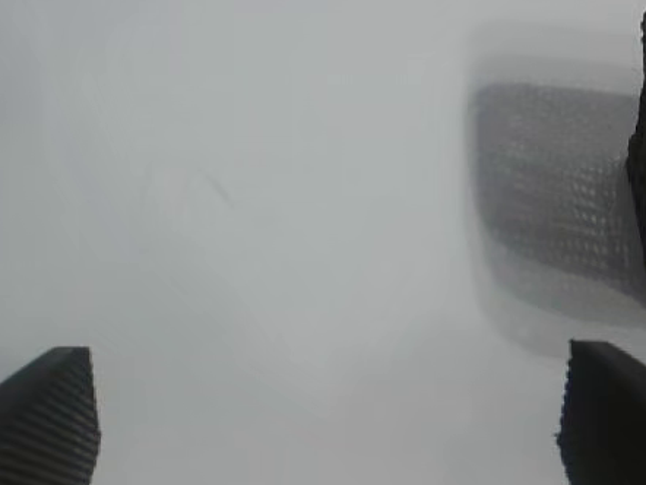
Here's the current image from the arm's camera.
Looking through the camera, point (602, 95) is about 51.0 centimeters away.
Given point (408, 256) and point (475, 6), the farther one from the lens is point (475, 6).
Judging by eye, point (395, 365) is 38.3 centimeters from the camera.
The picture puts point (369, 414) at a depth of 36.7 centimeters.
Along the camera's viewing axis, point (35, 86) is 47.5 centimeters out.
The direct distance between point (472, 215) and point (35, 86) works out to 28.1 centimeters.
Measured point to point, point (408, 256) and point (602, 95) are 19.9 centimeters apart.
